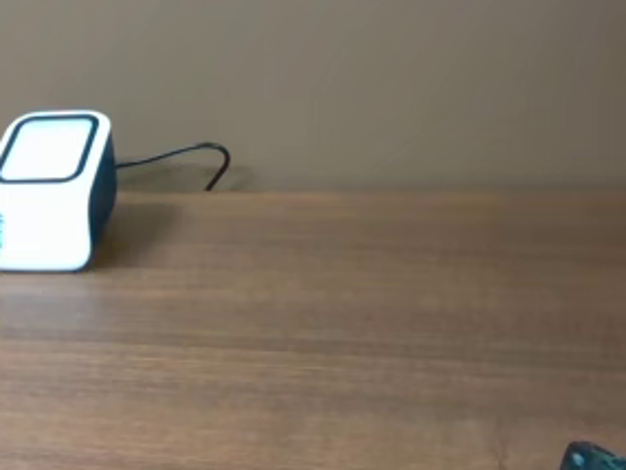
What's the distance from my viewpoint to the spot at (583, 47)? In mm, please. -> The spot at (583, 47) sits 591 mm from the camera.
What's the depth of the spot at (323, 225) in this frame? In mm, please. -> The estimated depth of the spot at (323, 225) from the camera is 576 mm.
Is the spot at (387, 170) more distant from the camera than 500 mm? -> yes
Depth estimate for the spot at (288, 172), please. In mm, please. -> From the viewpoint of this photo, the spot at (288, 172) is 647 mm away.
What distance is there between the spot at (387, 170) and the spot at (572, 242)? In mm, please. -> Taking depth into account, the spot at (387, 170) and the spot at (572, 242) are 167 mm apart.
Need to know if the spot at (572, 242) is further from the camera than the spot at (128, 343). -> yes
